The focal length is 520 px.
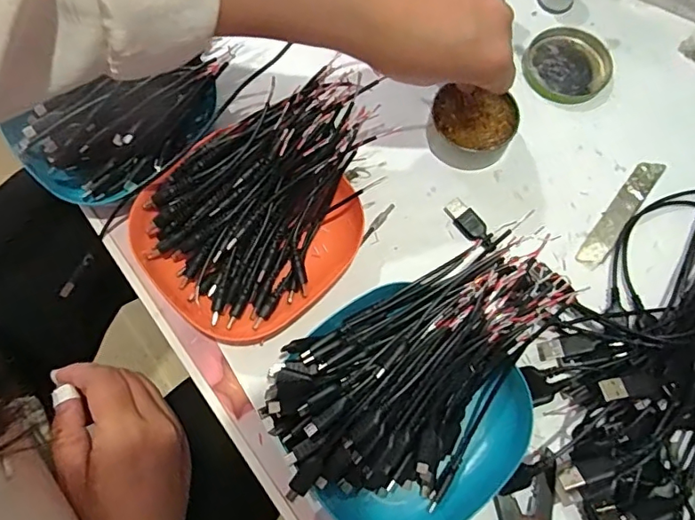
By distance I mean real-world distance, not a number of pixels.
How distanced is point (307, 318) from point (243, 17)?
0.191 metres

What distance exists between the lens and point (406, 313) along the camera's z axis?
12.67 inches

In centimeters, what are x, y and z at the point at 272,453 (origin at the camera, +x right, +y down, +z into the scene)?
(-4.8, 12.4, 33.4)

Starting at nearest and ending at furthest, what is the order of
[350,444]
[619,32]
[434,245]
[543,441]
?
1. [350,444]
2. [543,441]
3. [434,245]
4. [619,32]

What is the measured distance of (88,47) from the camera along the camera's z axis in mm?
259

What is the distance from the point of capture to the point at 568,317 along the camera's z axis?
1.152ft

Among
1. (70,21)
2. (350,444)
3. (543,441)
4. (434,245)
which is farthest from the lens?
(434,245)

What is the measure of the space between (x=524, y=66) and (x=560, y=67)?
2.8cm

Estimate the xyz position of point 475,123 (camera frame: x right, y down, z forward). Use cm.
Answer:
(9.5, -10.1, 38.5)

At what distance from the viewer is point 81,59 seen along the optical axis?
0.864ft

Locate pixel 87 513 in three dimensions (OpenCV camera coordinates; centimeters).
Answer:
(-14.6, 14.3, 29.3)

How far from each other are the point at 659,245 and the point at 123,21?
36.8 cm

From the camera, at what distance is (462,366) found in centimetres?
30.7

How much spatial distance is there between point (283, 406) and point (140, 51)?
0.203 meters

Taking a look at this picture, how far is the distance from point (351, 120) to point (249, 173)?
7.8 centimetres

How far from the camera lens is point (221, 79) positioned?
1.256ft

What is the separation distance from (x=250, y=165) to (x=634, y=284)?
0.278 metres

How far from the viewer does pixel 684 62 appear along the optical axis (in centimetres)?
42.7

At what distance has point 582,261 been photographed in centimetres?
37.3

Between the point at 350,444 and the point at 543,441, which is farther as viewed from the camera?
the point at 543,441

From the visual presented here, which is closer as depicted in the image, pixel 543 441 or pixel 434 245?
pixel 543 441

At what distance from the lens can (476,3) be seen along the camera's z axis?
0.292 metres

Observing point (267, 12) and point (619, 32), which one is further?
point (619, 32)
